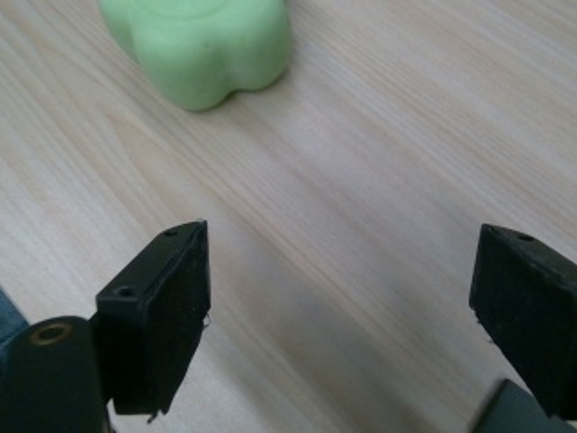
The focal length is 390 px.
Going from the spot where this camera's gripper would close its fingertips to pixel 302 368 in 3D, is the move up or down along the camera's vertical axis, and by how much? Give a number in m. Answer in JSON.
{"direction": "down", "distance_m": 0.042}

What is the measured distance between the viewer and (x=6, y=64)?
0.163m

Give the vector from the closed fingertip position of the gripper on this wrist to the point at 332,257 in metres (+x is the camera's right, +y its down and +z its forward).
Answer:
(0.002, 0.007, 0.021)

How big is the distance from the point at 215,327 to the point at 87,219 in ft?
0.199

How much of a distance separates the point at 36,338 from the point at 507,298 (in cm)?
8.7

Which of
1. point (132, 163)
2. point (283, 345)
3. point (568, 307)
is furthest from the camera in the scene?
point (132, 163)

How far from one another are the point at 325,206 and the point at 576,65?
113 millimetres

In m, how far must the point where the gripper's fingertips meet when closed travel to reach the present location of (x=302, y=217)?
0.027

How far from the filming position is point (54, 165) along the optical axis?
14.9cm

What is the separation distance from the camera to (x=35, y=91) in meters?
0.158

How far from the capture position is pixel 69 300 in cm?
13.4

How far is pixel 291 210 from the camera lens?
138 millimetres

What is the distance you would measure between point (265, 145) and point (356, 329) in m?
0.072

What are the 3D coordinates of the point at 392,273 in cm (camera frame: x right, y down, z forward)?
(3.5, 1.9, 13.0)

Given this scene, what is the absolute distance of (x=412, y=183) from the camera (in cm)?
13.8

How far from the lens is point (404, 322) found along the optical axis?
0.125 meters

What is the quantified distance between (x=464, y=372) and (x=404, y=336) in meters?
0.021

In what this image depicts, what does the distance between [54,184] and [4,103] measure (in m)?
0.044

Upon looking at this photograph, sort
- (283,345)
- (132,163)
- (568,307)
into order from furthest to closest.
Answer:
(132,163)
(283,345)
(568,307)

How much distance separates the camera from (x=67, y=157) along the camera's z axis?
149mm

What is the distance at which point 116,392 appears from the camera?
6.7 centimetres

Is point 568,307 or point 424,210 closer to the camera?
point 568,307

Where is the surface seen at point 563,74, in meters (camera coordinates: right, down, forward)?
(0.106, -0.054, 0.145)

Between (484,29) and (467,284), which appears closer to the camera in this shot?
(467,284)

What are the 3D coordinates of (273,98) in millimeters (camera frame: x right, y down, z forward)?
(-6, -45, 151)

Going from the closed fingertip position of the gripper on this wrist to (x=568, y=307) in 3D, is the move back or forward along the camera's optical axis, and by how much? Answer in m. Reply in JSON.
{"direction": "back", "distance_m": 0.048}

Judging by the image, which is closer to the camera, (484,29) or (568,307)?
(568,307)
